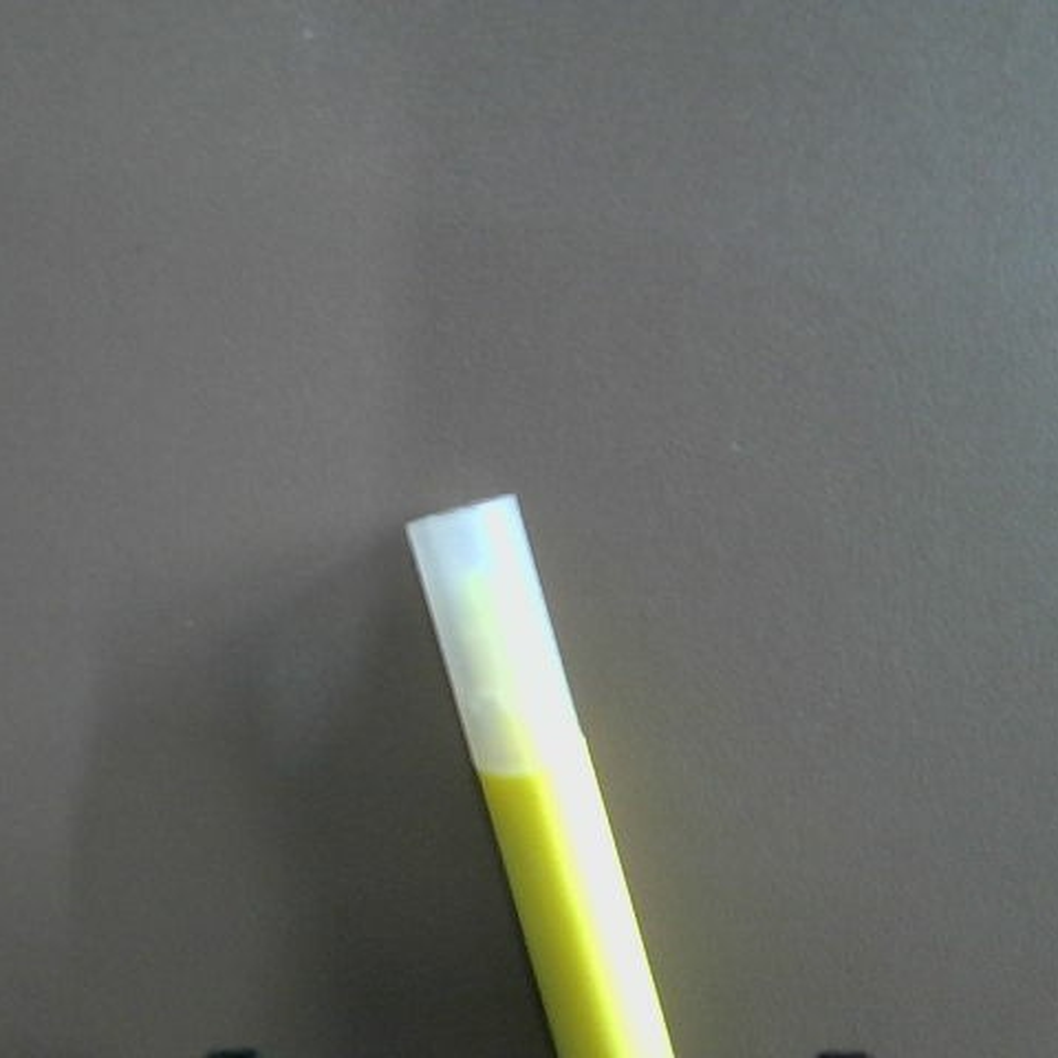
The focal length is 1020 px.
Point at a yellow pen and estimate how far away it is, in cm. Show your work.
Pixel: (534, 772)
Endpoints: (488, 804), (596, 773)
Size in pixels = √((596 − 488)² + (804 − 773)²) = 112 px
Actual size ≈ 1.5 cm
Depth = focal length × actual size / size in pixels = 1020 × 1.5 / 112 = 13.7 cm
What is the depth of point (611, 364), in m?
0.144
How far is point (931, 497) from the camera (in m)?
0.145
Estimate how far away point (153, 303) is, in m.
0.144
